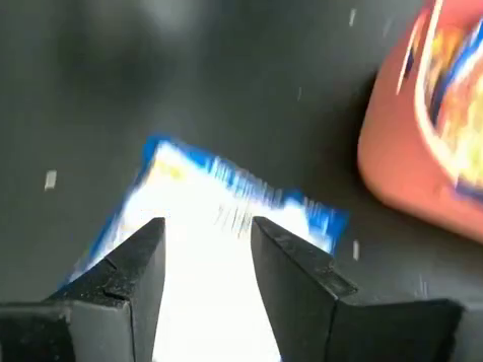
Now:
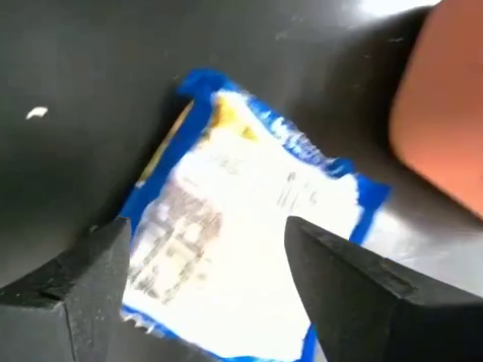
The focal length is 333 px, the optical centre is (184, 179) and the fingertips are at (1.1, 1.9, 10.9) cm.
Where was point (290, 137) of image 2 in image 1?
[229, 173]
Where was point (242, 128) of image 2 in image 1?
[171, 170]
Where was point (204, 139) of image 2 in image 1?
[143, 182]
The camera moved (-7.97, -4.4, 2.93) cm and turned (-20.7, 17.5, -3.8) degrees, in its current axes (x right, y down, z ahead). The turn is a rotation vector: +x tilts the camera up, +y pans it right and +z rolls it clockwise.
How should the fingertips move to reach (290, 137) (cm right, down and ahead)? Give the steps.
Match in image 1: (229, 173)
Lens distortion: small
Without the rotation = (229, 173) rotated by (20.7, -17.5, 3.8) degrees = (130, 45)
Parallax in x = 130 - 290 = -160 px
Pixels from centre = 130 - 184 = -54 px
Depth = (focal length * move right - pixels from centre * move ahead) / parallax = (333 * (-7.97) - (-54) * 2.93) / (-160) = (-2654.01 - (-158.22)) / (-160) = -2495.79 / (-160) = 15.6 cm
Right of the camera = (x - centre x) * depth / focal length = (290 - 184) * 15.6 / 333 = 5.0 cm
Down from the camera = (y - centre y) * depth / focal length = (137 - 179) * 15.6 / 333 = -2.0 cm
From the fingertips = (right, down, depth) - fingertips = (5.0, -2.0, 15.6) - (1.1, 1.9, 10.9) = (3.9, -3.9, 4.7) cm
Between the fingers? no
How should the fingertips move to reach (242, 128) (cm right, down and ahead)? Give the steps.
Match in image 1: (171, 170)
Lens distortion: small
Without the rotation = (171, 170) rotated by (20.7, -17.5, 3.8) degrees = (63, 32)
Parallax in x = 63 - 242 = -179 px
Pixels from centre = 63 - 184 = -121 px
Depth = (focal length * move right - pixels from centre * move ahead) / parallax = (333 * (-7.97) - (-121) * 2.93) / (-179) = (-2654.01 - (-354.53)) / (-179) = -2299.48 / (-179) = 12.8 cm
Right of the camera = (x - centre x) * depth / focal length = (242 - 184) * 12.8 / 333 = 2.2 cm
Down from the camera = (y - centre y) * depth / focal length = (128 - 179) * 12.8 / 333 = -2.0 cm
From the fingertips = (right, down, depth) - fingertips = (2.2, -2.0, 12.8) - (1.1, 1.9, 10.9) = (1.1, -3.9, 1.9) cm
Between the fingers? no
